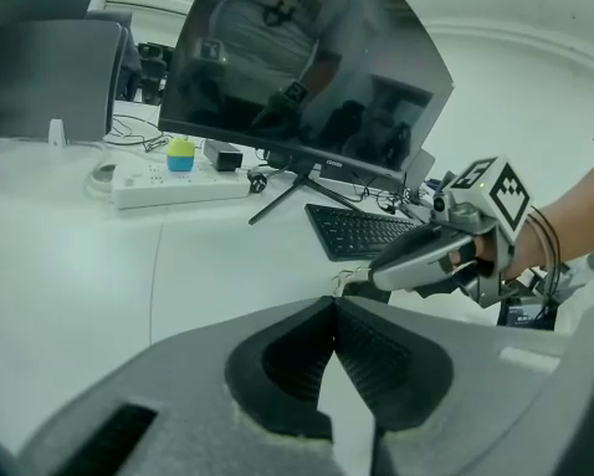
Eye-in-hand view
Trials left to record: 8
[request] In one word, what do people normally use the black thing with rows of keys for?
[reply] Typing
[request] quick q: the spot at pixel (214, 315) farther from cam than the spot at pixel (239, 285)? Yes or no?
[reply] no
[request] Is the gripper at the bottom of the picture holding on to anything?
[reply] No, it doesn't appear to be holding anything.
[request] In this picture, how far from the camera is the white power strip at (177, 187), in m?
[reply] 0.255
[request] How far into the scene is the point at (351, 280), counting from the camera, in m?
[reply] 0.203
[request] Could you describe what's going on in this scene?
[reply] A white desk holds monitors, a black keyboard, a white power strip and some tangled cables. On the right, an arm reaches in with a handheld device that has a white cube with black-and-white markers on it. The dark jaws of a gripper fill the bottom of the view.
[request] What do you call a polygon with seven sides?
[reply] A polygon with seven sides is called a heptagon.
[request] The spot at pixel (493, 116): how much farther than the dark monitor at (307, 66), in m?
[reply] 0.854
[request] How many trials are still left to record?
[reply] 8 trials
